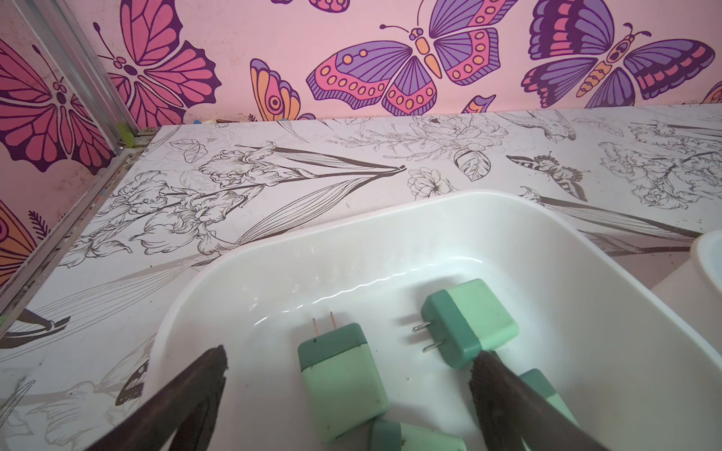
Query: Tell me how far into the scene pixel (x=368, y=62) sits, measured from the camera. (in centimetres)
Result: 38.1
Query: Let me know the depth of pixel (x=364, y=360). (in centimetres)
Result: 14.7
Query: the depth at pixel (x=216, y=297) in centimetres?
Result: 15.1
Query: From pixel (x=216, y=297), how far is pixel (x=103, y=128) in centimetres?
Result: 41.9
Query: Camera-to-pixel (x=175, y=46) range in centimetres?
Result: 35.5
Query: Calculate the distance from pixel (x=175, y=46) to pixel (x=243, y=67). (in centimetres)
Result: 9.1
